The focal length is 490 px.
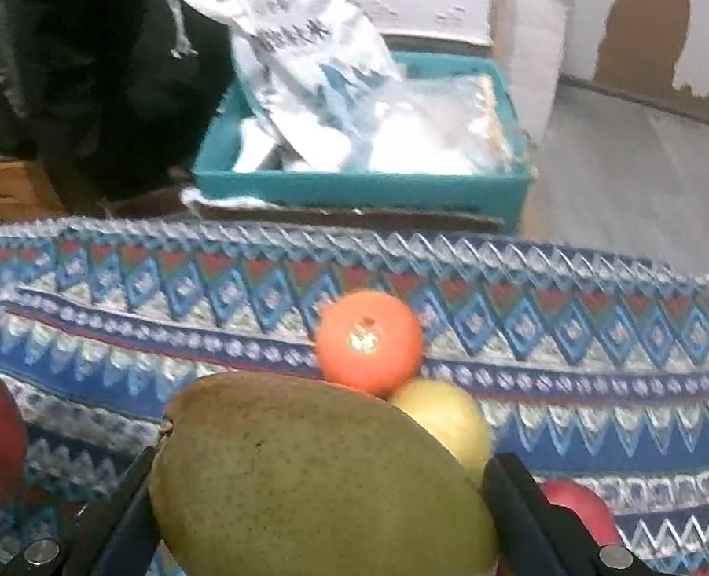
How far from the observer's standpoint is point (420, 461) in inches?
3.23

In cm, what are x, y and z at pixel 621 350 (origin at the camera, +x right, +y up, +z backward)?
(19.3, -4.1, -31.1)

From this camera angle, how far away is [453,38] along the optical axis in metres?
0.63

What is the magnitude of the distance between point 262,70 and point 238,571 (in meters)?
0.54

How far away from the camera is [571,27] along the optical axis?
1241 millimetres

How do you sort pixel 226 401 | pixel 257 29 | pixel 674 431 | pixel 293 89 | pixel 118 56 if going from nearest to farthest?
pixel 226 401, pixel 674 431, pixel 257 29, pixel 293 89, pixel 118 56

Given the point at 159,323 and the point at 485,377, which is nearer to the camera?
the point at 485,377

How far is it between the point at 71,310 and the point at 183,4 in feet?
1.15

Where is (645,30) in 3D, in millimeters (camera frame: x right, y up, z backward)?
(910, 822, -1158)

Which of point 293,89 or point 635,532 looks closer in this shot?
point 635,532

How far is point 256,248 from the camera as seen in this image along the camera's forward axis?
0.36 meters

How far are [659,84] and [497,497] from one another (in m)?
1.70

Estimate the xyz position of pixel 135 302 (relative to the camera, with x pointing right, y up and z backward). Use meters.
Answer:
(-0.169, -0.009, -0.349)

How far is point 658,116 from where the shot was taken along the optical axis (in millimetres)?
1288

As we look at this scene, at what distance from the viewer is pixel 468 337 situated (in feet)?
1.08

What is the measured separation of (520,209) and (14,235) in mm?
526

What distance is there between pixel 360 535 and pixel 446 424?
0.17 meters

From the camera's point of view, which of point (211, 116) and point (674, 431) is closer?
point (674, 431)

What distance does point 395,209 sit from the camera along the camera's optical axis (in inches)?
19.33

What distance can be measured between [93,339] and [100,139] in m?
0.41

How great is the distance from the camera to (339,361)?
0.28 m

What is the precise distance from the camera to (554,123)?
3.964 ft

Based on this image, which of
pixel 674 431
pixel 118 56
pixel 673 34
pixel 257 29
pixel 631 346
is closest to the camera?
pixel 674 431
